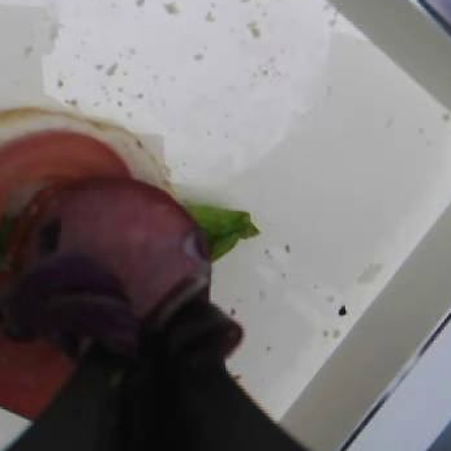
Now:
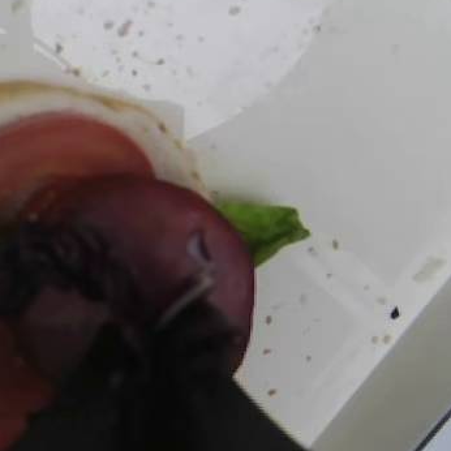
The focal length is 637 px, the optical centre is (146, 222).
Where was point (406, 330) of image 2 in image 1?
[353, 326]
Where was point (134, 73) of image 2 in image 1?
[120, 104]
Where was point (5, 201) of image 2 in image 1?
[14, 194]
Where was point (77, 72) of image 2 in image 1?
[74, 102]
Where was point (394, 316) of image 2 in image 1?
[342, 313]
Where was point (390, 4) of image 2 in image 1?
[323, 54]
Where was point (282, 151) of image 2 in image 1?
[240, 169]
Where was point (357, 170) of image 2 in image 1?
[303, 186]
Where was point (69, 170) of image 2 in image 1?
[64, 172]
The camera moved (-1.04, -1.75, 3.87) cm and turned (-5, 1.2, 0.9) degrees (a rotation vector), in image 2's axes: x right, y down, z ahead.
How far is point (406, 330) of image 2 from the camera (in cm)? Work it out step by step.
Same point in image 1: (353, 326)
Lens distortion: small
With the camera's turn undone = (353, 326) rotated by (5, -1.2, -0.9) degrees = (337, 266)
Shift in x = 337 - 406 = -69 px
Pixels from centre = 337 - 146 = 191 px
Depth = (focal length * move right - pixels from centre * move ahead) / shift = (637 * (-1.04) - 191 * 3.87) / (-69) = (-662.48 - 739.17) / (-69) = -1401.65 / (-69) = 20.3 cm
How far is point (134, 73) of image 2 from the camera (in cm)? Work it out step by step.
Same point in image 1: (120, 104)
Lens distortion: small
With the camera's turn undone = (120, 104) rotated by (5, -1.2, -0.9) degrees = (104, 46)
Shift in x = 104 - 134 = -30 px
Pixels from centre = 104 - 146 = -42 px
Depth = (focal length * move right - pixels from centre * move ahead) / shift = (637 * (-1.04) - (-42) * 3.87) / (-30) = (-662.48 - (-162.54)) / (-30) = -499.94 / (-30) = 16.7 cm
